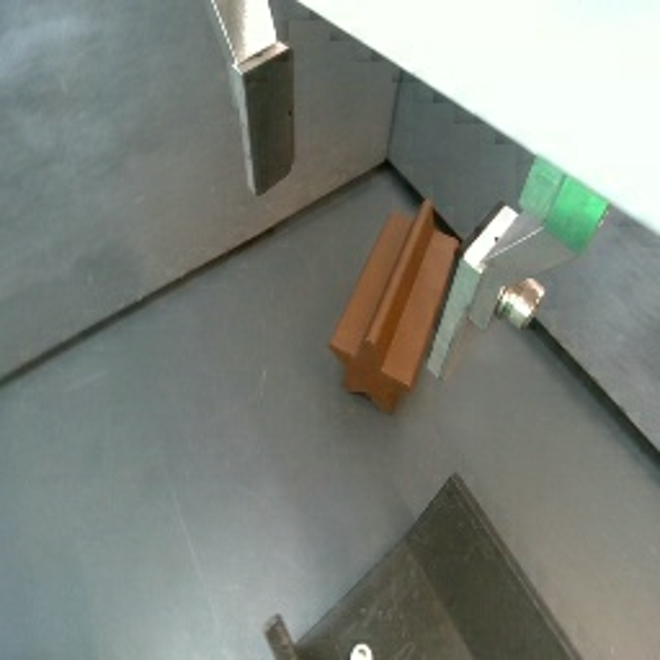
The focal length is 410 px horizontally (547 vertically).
1. What's the length of the vector from pixel (127, 449) to pixel (596, 439)? (in cm)
29 cm
2. Say the depth of pixel (589, 125). (in cm)
6 cm
3. Of the two, pixel (467, 429) and pixel (248, 106), which is closest to the camera?
pixel (248, 106)
4. So which is further, pixel (127, 449) or pixel (204, 594)?
pixel (127, 449)
5. Is the distance from the camera to pixel (176, 192) greater than the distance to pixel (596, 439)?
yes
6. I need the actual distance from pixel (248, 106) to pixel (176, 192), not the on-screen one. (in cm)
18 cm
